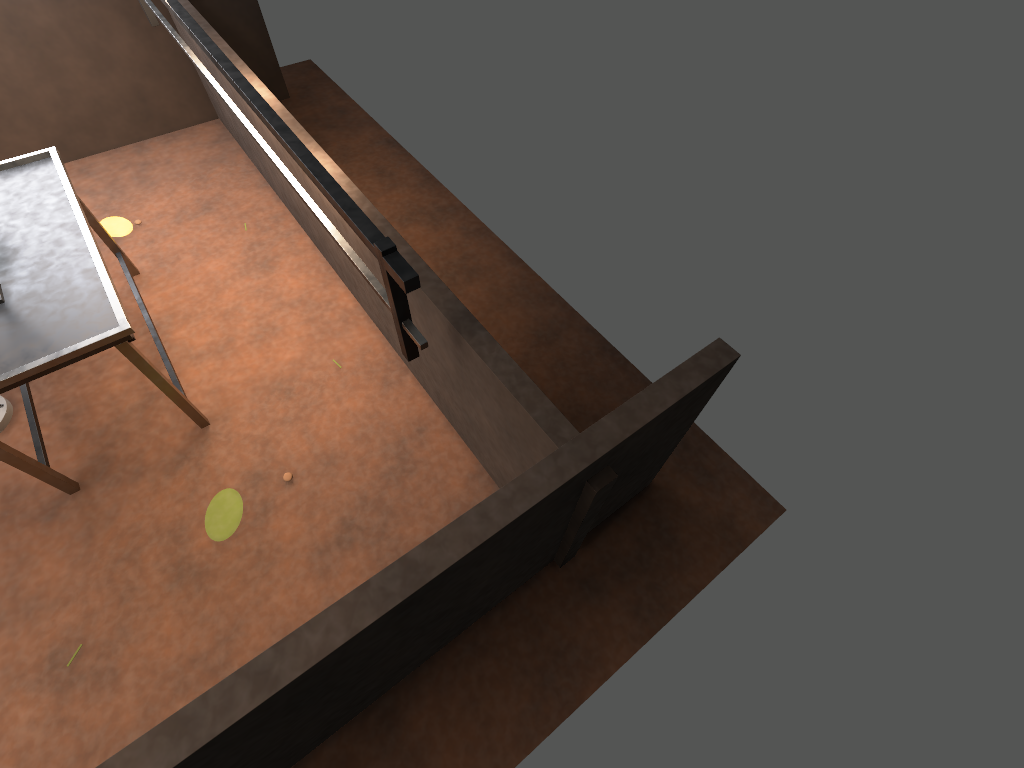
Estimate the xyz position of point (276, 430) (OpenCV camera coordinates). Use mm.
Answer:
(-1368, 270, 2833)

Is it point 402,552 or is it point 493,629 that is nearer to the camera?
point 493,629

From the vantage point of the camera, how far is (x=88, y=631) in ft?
7.353

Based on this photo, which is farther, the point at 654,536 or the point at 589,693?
the point at 654,536

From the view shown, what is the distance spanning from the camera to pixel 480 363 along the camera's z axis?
189.5 centimetres

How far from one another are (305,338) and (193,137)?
2753 mm

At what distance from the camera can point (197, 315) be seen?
3286 mm

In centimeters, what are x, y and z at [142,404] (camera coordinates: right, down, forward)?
(-219.7, 12.2, 290.0)

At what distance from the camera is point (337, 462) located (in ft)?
8.976

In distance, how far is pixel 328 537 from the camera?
2.508m

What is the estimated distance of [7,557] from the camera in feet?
7.893

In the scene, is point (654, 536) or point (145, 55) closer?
point (654, 536)

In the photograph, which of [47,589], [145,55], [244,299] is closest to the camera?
[47,589]

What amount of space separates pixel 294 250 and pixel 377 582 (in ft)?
10.195

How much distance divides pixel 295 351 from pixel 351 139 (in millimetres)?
2441

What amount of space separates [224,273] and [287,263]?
435mm

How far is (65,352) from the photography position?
2021 millimetres

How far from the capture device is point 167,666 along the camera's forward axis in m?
2.176

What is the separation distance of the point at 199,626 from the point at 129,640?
0.984 feet

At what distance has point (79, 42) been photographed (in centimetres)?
371.7

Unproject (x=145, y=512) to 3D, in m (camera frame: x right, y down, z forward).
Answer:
(-1.916, 0.672, 2.549)

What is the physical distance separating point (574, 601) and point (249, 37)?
527.3 centimetres

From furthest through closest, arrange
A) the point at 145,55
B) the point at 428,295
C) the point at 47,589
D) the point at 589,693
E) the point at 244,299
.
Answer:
the point at 145,55, the point at 244,299, the point at 47,589, the point at 589,693, the point at 428,295
